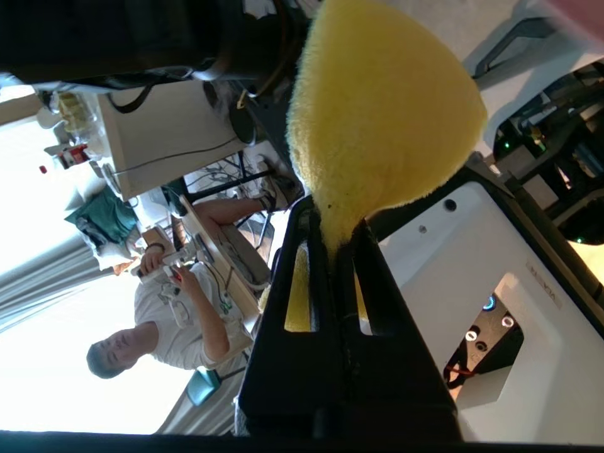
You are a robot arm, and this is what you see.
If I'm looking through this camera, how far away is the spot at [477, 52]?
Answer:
92.2 cm
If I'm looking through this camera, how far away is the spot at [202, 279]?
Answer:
195.2 cm
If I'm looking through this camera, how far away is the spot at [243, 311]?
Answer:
179.6 cm
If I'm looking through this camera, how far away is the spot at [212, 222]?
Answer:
212.7 cm
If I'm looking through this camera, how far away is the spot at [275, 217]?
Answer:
235.2 cm
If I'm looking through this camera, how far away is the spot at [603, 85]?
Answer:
77.2 cm
